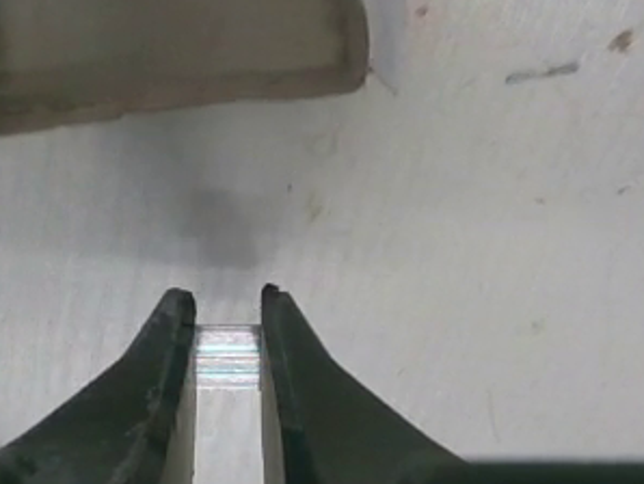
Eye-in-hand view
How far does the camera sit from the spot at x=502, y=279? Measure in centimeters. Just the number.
17.1
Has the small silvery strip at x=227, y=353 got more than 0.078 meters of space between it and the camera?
Yes
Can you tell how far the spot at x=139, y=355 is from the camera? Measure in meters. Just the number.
0.110
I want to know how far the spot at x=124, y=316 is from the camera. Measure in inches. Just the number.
6.5
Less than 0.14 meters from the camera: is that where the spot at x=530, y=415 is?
No
